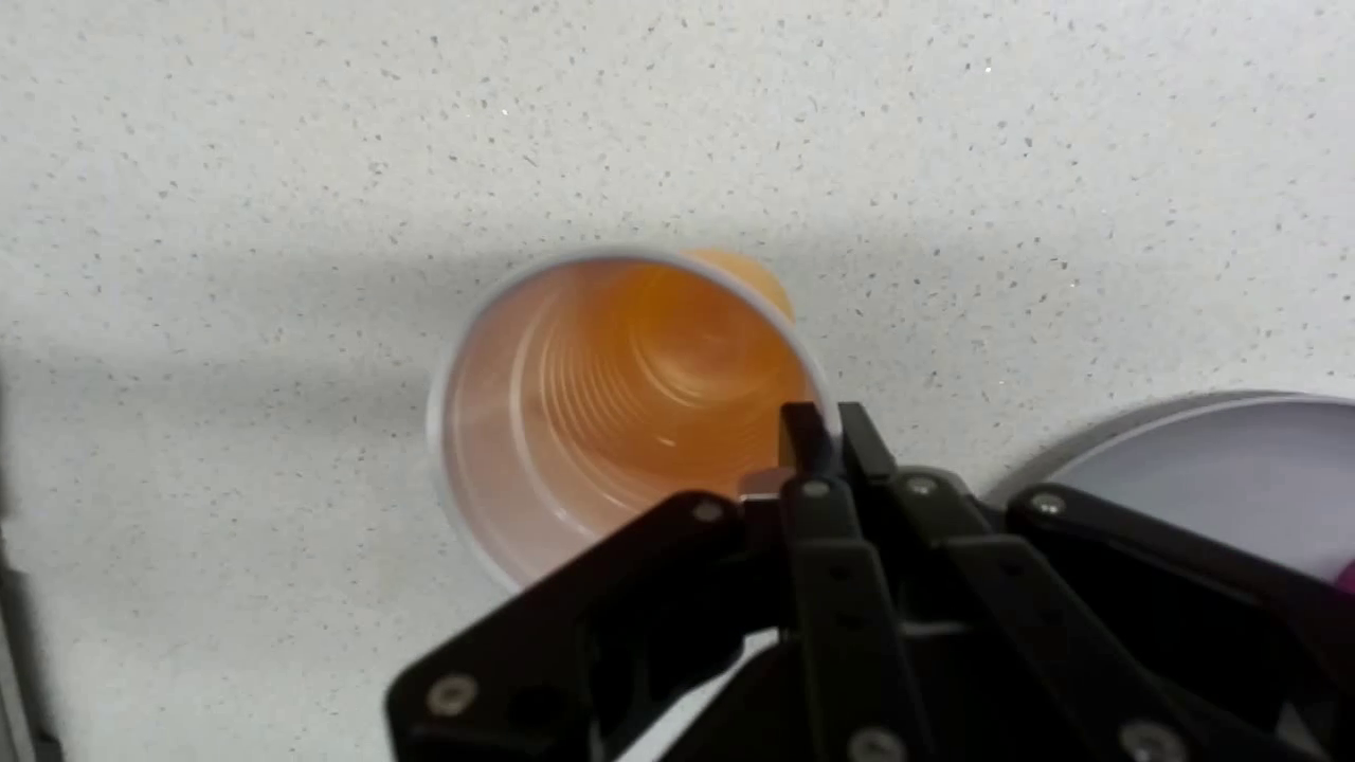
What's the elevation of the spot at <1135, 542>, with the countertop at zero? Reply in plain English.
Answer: Its height is 21.4 cm.
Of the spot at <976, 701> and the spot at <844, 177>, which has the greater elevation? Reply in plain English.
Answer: The spot at <976, 701> is higher.
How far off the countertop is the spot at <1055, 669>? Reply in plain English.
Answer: Its height is 24.7 cm.
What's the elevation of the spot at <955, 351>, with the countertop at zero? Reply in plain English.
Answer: It's 0.0 cm up.
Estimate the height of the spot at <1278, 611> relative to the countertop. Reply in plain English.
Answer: It's 22.8 cm up.
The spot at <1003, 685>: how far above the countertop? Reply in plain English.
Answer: It's 24.2 cm up.
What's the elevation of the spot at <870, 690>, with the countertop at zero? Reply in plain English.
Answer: It's 25.1 cm up.
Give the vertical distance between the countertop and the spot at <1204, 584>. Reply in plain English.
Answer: It's 22.2 cm up.
